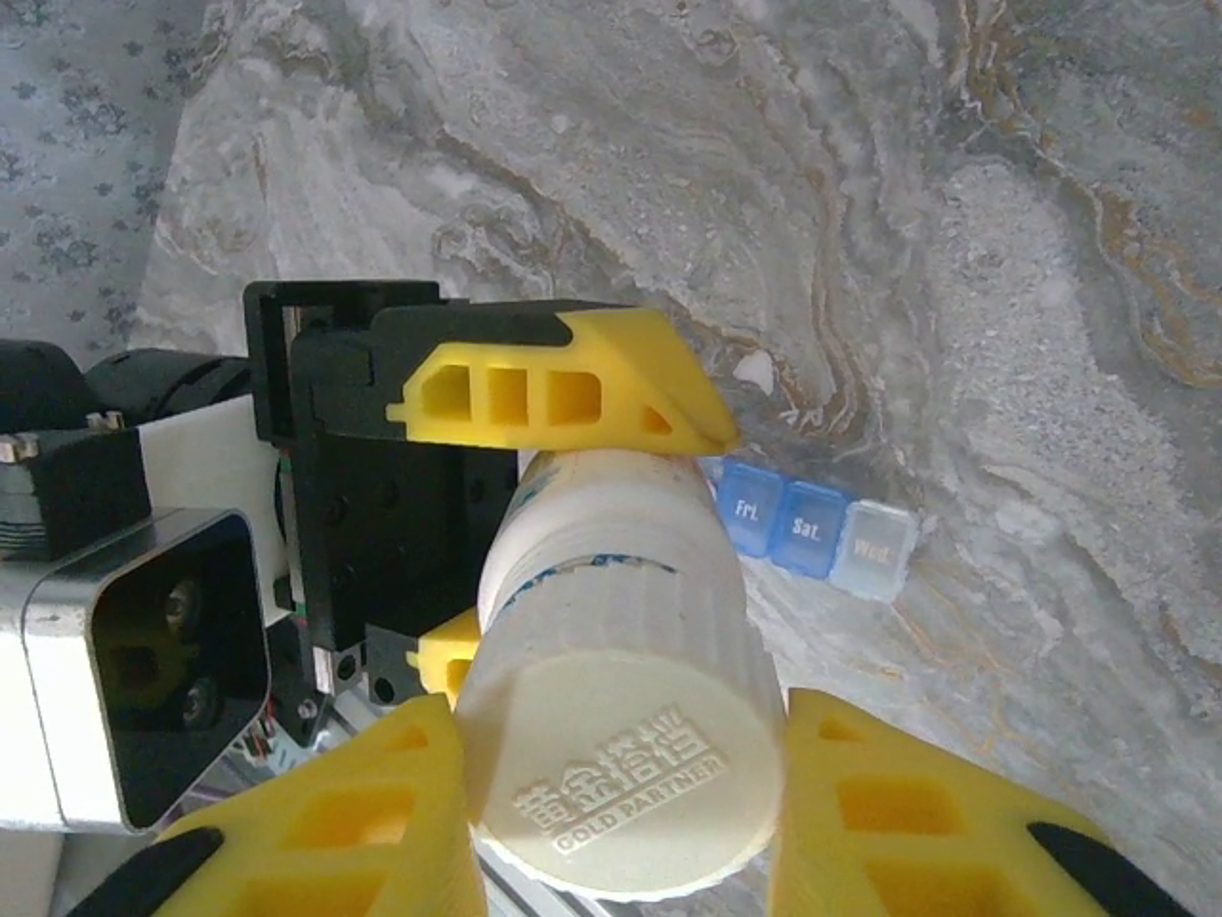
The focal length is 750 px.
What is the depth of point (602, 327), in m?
0.137
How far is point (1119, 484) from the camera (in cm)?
28.8
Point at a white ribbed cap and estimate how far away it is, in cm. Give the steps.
Location: (621, 711)
Endpoints: (461, 728), (781, 728)
Apparent size = 781 - 461 = 320 px
True size ≈ 3.6 cm
Distance = focal length × true size / apparent size = 750 × 3.6 / 320 = 8.4 cm
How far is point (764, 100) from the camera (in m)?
0.351
